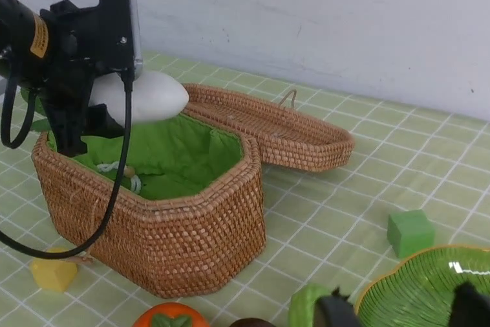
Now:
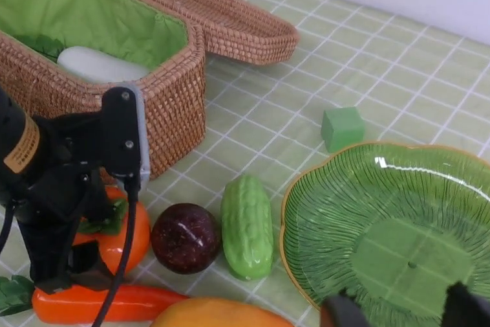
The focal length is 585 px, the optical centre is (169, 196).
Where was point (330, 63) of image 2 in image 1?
[389, 166]
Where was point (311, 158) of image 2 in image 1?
[380, 264]
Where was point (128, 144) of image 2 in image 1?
moved
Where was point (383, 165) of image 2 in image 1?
[459, 270]
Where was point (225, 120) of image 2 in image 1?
[286, 227]
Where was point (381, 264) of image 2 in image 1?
out of view
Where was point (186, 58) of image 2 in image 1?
[243, 171]
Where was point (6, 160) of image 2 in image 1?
moved
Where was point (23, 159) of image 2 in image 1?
moved
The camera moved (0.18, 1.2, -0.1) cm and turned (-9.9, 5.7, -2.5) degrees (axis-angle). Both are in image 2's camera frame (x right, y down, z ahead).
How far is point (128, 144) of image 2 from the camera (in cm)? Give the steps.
Match in image 1: it moved, so can't triangulate
Depth by eye: about 41.5 cm
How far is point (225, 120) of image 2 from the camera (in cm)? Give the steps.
Match in image 1: (286, 227)
Lens distortion: small
Without the rotation = (286, 227) rotated by (9.9, -5.7, 2.5) degrees = (228, 130)
Parallax in y = 130 - 120 = 10 px
Pixels from centre = 130 - 196 = -66 px
Depth = (focal length * move down - pixels from centre * move ahead) / parallax = (585 * 1.2 - (-66) * (-0.1)) / 10 = (702 - 6.6) / 10 = 695.4 / 10 = 69.5 cm
